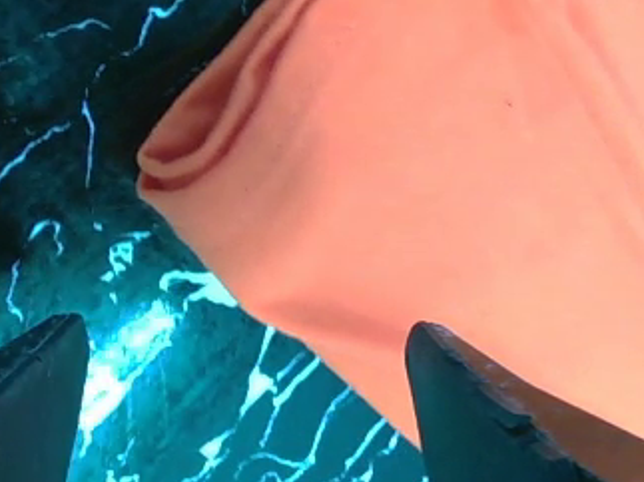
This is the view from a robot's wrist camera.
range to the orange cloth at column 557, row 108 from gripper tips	121 mm.
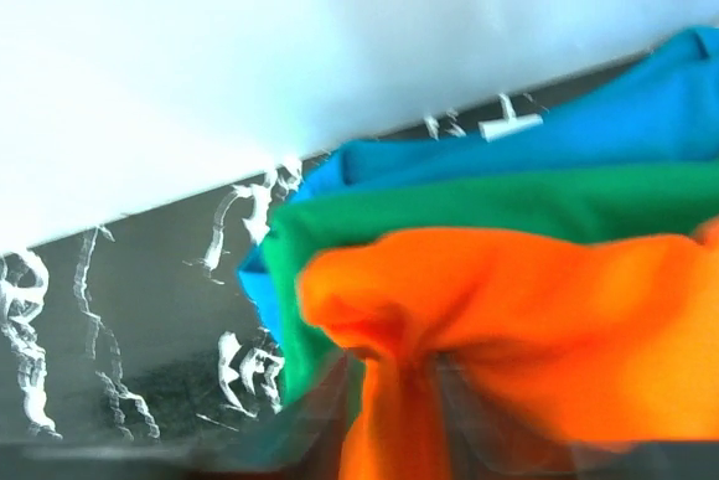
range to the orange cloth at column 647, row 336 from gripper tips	73 mm.
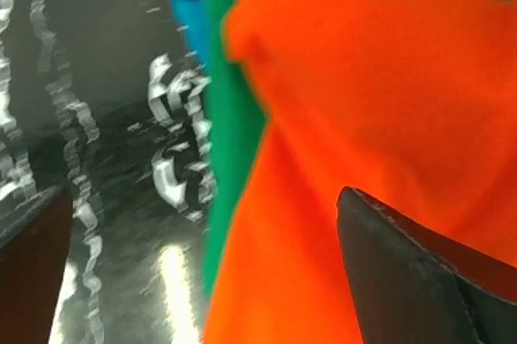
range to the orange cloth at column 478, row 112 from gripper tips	86 mm.
